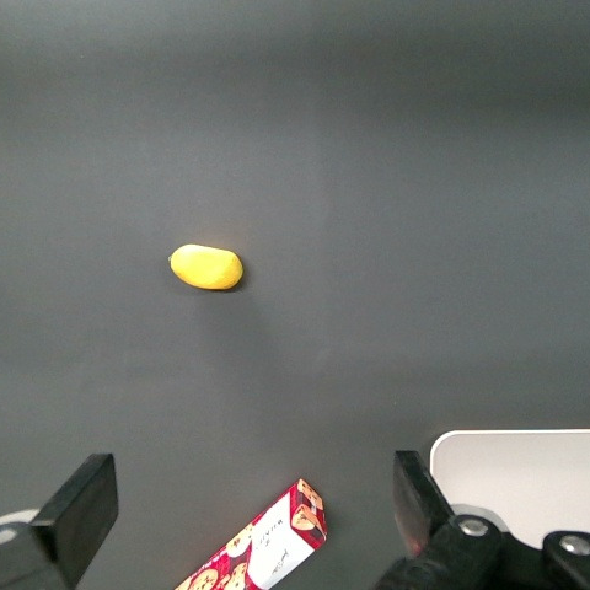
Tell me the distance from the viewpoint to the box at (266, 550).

54 centimetres

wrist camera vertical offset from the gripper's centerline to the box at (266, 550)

29 centimetres down

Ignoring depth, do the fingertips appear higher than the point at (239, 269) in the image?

no

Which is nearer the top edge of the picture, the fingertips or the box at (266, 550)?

the fingertips

